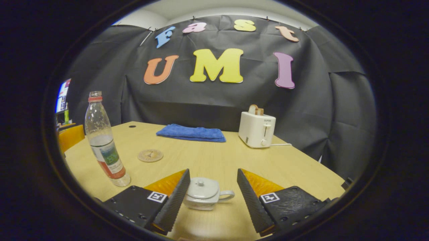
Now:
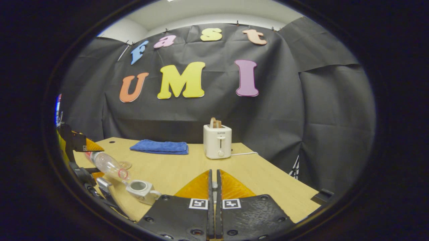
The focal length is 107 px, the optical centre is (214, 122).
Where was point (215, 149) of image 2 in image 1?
[259, 137]
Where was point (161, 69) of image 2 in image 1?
[194, 52]
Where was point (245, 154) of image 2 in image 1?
[282, 145]
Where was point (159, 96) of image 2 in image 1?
[191, 79]
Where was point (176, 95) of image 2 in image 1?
[212, 78]
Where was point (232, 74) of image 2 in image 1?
[270, 64]
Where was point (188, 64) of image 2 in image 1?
[225, 49]
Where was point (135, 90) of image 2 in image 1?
[163, 72]
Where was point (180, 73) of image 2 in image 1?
[216, 58]
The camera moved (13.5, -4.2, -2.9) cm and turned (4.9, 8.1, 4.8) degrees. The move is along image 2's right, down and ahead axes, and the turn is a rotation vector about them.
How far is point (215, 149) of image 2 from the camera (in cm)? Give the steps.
Same point in image 1: (259, 137)
Lens distortion: too large to triangulate
Depth ≈ 48.7 cm
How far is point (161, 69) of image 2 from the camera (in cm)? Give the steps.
Same point in image 1: (194, 52)
Lens distortion: too large to triangulate
Depth ≈ 69.1 cm
